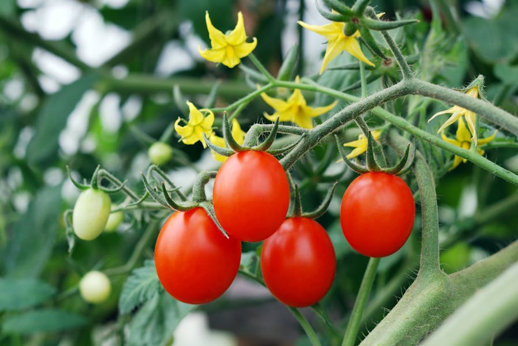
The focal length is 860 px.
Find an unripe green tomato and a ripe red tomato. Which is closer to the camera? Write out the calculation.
Unripe green tomato: pixel (90, 214), depth ~ 31.2 cm
Ripe red tomato: pixel (195, 257), depth ~ 27.7 cm
Comparison: 27.7 < 31.2
Closer to the camera: ripe red tomato
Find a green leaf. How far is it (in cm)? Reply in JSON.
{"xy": [56, 119], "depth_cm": 54.0}
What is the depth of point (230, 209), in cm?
26.4
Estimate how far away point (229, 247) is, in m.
0.281
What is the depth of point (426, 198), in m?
0.282
